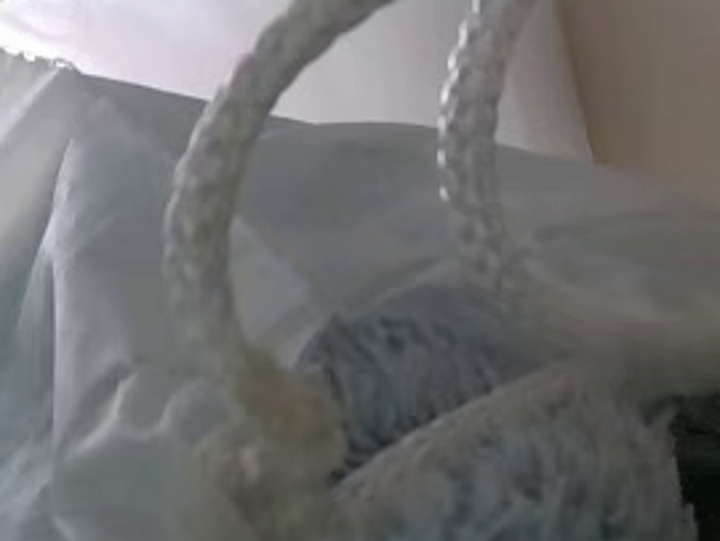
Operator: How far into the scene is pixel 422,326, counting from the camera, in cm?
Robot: approx. 7.2 cm
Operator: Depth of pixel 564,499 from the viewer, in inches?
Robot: approx. 2.3 in
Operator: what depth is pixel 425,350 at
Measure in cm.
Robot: approx. 7.1 cm
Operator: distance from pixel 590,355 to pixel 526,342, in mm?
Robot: approx. 4 mm
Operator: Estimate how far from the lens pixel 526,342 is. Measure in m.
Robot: approx. 0.072 m
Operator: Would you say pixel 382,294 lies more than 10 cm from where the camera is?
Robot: no
